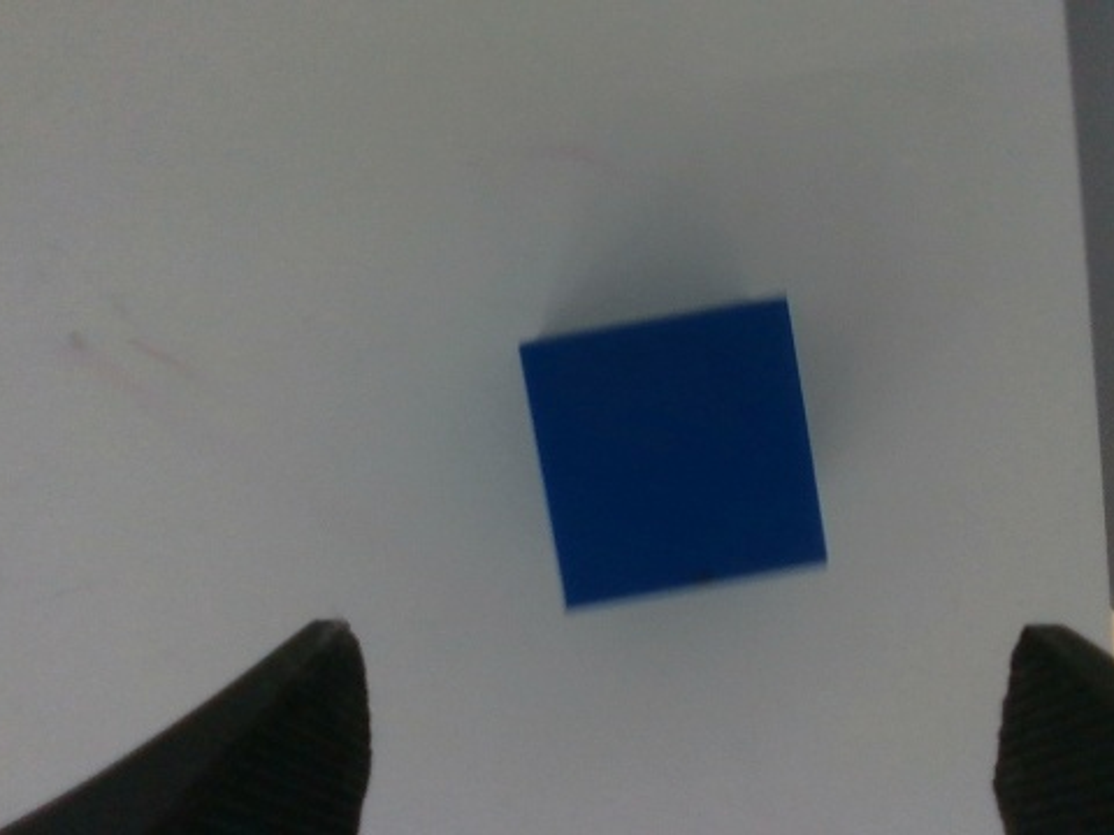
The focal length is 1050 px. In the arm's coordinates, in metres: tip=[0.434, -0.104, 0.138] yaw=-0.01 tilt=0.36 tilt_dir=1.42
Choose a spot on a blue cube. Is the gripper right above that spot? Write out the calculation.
Blue cube: pixel (674, 448)
Where the gripper would land: (641, 599)
Gap right in the picture ~ 0.006 m
Gap up in the picture ~ 0.028 m
Picture right, in the arm's axes = (cos(yaw), sin(yaw)) = (cos(-0.01), sin(-0.01)) = (1.000, -0.010)
Picture up, in the arm's axes = (-sin(yaw), cos(yaw)) = (0.010, 1.000)
Move = gap right * picture right + gap up * picture up = 0.006 * (1.000, -0.010) + 0.028 * (0.010, 1.000) = (0.006, 0.028) m
Goal = tip + move = (0.434, -0.104) + (0.006, 0.028) = (0.440, -0.076) m
Distance to move = sqrt(0.006**2 + 0.028**2) = 0.029 m
Lined up (within 0.02 m)? 0.029 >= 0.02, so no
